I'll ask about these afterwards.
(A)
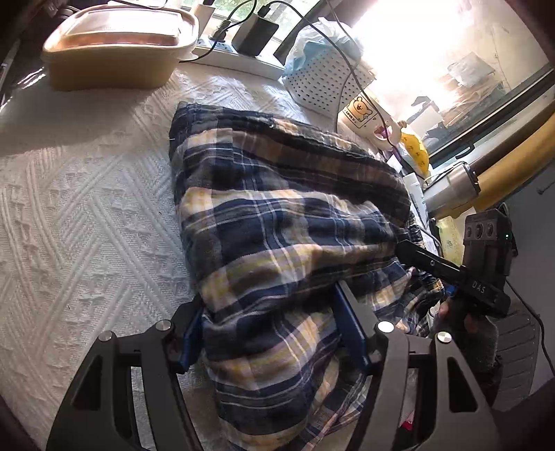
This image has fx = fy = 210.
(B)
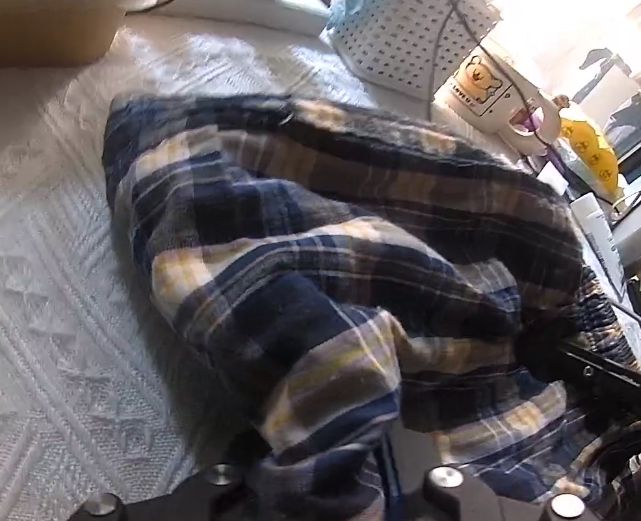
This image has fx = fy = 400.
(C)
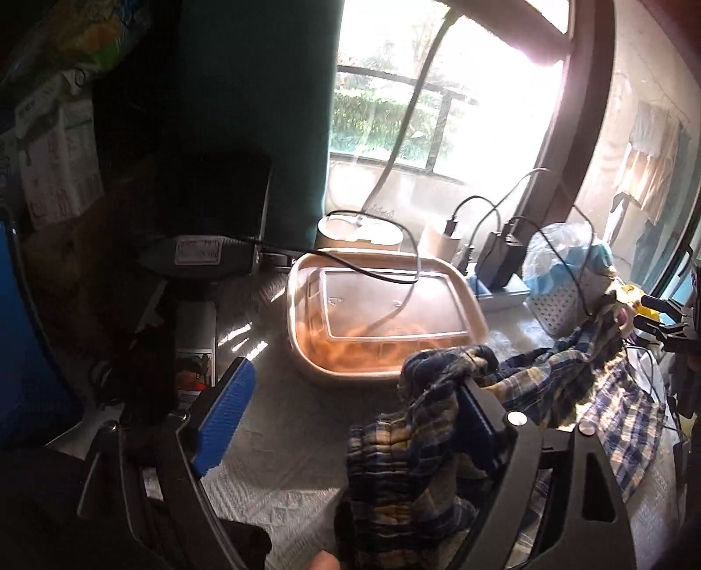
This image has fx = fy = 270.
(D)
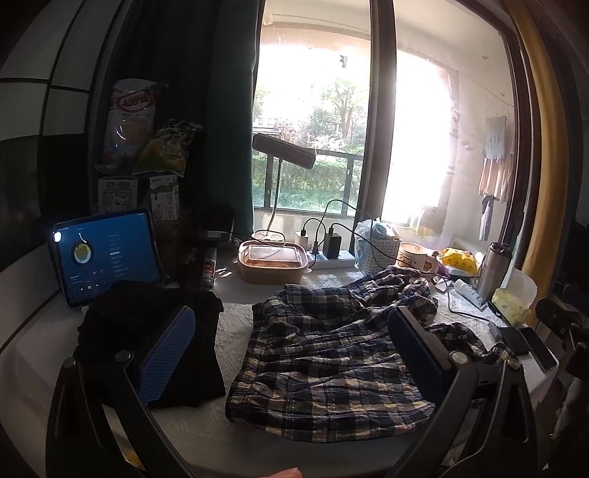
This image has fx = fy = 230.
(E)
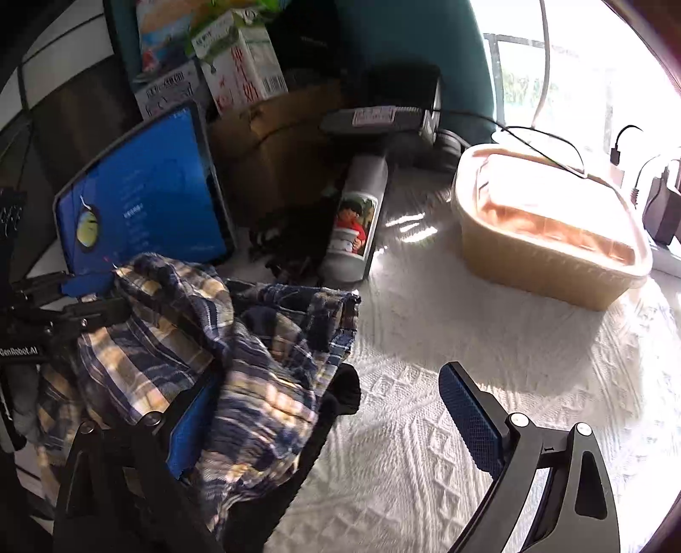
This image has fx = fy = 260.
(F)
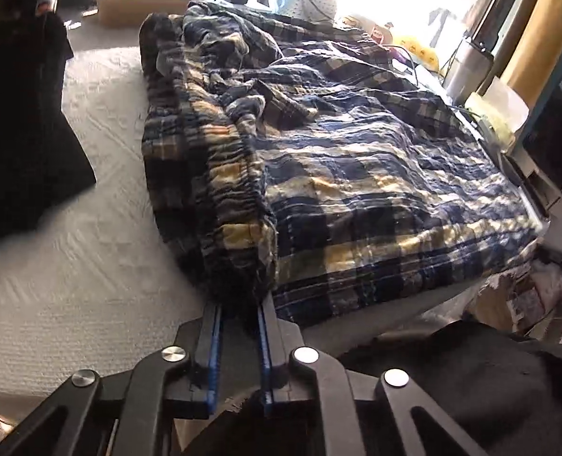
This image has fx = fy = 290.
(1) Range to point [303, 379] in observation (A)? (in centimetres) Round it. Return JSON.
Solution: {"answer_cm": 7}
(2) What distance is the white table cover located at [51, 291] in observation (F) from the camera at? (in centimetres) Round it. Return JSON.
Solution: {"answer_cm": 10}
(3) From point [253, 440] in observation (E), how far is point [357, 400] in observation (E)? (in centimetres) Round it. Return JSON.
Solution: {"answer_cm": 7}
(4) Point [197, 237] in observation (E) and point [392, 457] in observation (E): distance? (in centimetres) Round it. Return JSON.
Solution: {"answer_cm": 23}
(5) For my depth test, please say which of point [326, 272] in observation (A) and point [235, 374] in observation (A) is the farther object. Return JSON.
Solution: {"answer": "point [326, 272] in observation (A)"}
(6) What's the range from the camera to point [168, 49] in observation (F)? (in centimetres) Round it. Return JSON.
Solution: {"answer_cm": 18}
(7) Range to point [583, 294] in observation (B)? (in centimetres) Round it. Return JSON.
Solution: {"answer_cm": 18}
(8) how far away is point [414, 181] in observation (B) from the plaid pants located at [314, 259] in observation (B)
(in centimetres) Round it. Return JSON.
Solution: {"answer_cm": 7}
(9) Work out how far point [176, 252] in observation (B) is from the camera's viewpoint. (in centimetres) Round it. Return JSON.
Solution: {"answer_cm": 11}
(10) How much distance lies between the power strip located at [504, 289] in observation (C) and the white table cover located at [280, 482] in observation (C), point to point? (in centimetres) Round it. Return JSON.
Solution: {"answer_cm": 34}
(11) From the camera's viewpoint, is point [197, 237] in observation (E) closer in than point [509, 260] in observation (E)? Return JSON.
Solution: {"answer": false}
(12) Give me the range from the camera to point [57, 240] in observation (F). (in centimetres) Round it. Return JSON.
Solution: {"answer_cm": 11}
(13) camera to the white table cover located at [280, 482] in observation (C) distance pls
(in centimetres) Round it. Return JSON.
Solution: {"answer_cm": 15}
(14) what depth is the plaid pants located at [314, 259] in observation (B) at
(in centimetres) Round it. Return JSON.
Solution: {"answer_cm": 11}
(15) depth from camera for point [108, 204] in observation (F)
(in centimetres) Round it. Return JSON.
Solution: {"answer_cm": 13}
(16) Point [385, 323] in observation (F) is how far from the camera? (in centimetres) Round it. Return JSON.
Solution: {"answer_cm": 15}
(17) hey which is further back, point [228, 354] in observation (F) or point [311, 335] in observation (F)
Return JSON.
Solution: {"answer": "point [311, 335] in observation (F)"}
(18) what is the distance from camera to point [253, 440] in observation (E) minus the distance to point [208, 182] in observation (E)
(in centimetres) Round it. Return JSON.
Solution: {"answer_cm": -13}
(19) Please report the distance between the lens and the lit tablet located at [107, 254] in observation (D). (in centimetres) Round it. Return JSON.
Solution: {"answer_cm": 36}
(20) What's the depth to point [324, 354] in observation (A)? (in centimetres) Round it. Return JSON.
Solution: {"answer_cm": 10}
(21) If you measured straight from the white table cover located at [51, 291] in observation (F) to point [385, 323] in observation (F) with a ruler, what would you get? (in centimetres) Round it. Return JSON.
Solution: {"answer_cm": 17}
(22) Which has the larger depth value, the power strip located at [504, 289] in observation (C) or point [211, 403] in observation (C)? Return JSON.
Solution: {"answer": "power strip located at [504, 289] in observation (C)"}
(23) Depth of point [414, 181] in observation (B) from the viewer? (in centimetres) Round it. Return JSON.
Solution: {"answer_cm": 15}
